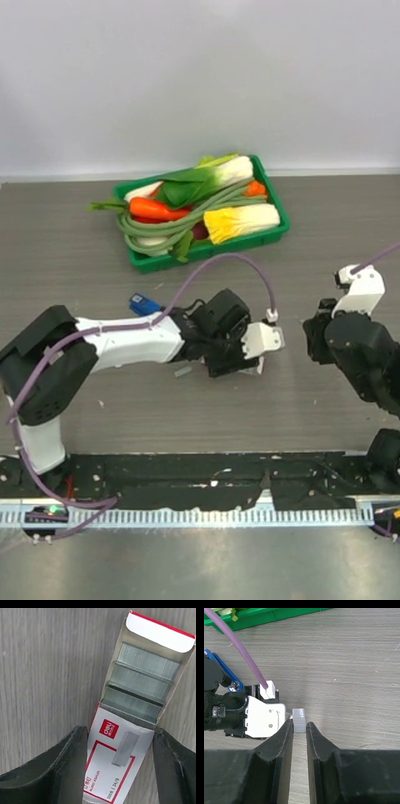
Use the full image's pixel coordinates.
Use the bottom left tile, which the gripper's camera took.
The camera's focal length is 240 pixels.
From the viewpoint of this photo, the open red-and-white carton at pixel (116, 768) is 146 mm away.
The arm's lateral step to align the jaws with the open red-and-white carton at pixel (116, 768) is 2 mm left.
